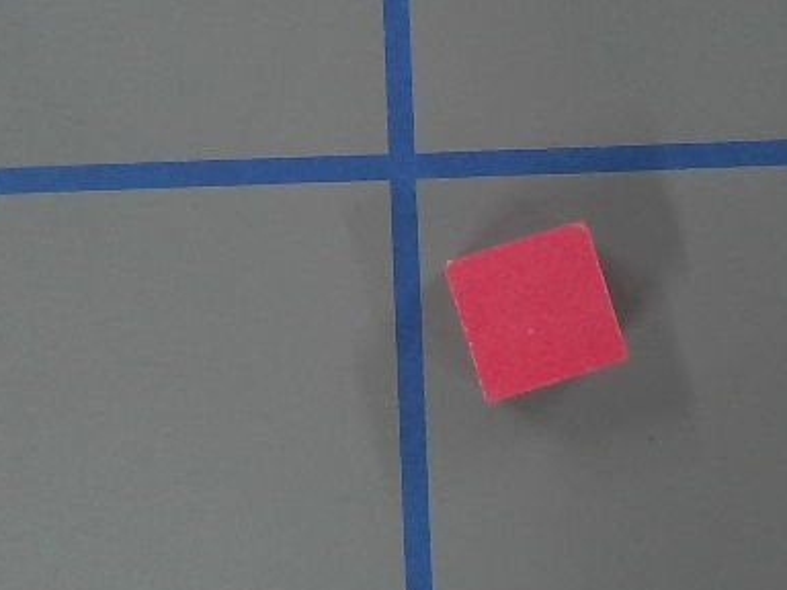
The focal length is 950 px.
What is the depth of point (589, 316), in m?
0.312
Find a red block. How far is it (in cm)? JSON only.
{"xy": [529, 296], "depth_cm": 31.2}
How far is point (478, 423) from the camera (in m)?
0.362
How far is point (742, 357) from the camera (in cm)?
36.7
